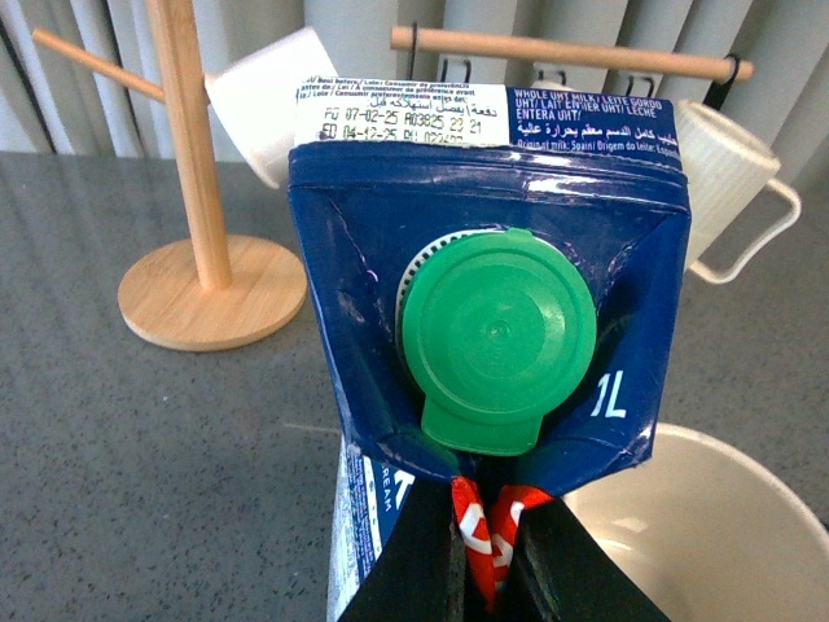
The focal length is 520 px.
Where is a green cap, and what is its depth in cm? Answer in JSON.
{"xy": [499, 337], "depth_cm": 7.6}
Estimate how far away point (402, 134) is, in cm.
8.7
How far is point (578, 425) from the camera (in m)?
0.077
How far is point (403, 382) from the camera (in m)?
0.080
